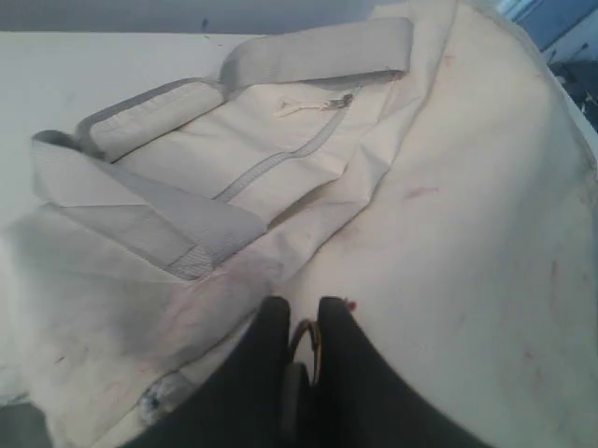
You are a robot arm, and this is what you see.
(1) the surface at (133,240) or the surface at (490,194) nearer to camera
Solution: the surface at (133,240)
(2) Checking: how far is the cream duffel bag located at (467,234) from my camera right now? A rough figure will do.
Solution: about 32 centimeters
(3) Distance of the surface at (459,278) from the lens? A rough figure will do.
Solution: about 30 centimeters
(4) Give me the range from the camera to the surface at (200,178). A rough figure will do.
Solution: about 29 centimeters
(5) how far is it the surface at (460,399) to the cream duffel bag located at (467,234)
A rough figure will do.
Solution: about 11 centimeters
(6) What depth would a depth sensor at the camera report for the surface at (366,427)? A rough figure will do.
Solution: about 6 centimeters
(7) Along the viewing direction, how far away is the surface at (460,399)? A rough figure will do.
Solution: about 27 centimeters
